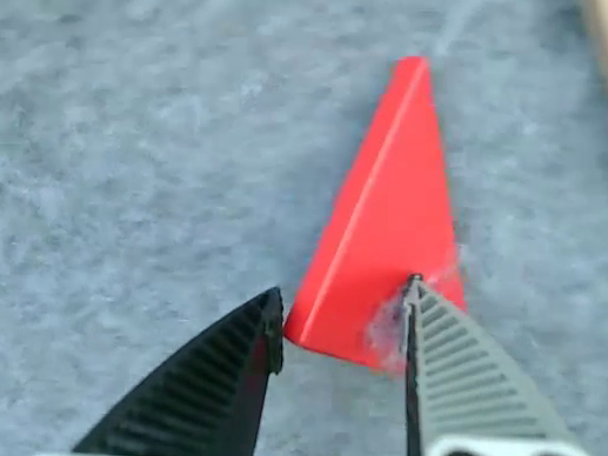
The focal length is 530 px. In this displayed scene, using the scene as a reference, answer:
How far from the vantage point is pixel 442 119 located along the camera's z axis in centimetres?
12.3

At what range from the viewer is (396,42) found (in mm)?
117

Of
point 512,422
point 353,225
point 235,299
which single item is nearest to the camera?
point 512,422

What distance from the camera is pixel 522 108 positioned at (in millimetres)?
121

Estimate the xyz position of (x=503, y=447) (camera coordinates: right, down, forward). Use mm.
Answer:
(29, 31, 76)

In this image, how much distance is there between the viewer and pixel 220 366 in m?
0.103

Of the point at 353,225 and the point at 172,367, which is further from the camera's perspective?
the point at 353,225

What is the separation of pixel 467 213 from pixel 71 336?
115 millimetres

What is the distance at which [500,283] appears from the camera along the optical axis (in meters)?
0.140

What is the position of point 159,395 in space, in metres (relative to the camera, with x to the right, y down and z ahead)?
(-0.025, 0.029, 0.092)

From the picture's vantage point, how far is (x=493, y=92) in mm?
120

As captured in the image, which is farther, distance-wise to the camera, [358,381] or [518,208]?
[358,381]

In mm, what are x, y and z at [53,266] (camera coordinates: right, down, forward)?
(-67, 10, 144)

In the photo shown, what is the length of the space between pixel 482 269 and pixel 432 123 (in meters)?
0.043

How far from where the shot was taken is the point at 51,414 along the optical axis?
0.545ft

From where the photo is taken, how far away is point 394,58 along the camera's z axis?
0.118m

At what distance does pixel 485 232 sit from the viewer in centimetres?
13.4

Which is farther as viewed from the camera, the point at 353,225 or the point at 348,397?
the point at 348,397

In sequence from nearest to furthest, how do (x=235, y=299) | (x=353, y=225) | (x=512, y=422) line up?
(x=512, y=422), (x=353, y=225), (x=235, y=299)

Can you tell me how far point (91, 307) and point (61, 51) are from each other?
68mm

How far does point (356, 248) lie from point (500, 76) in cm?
5.0

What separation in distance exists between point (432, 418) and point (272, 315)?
46mm

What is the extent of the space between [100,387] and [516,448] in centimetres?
12.6
